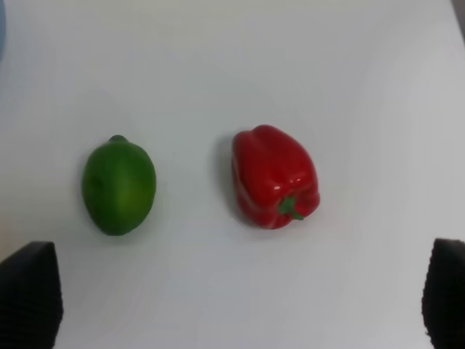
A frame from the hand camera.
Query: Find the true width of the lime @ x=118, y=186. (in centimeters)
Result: Something like 6.8 cm.
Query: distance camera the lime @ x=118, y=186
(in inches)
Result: Roughly 16.2 in from the viewpoint.
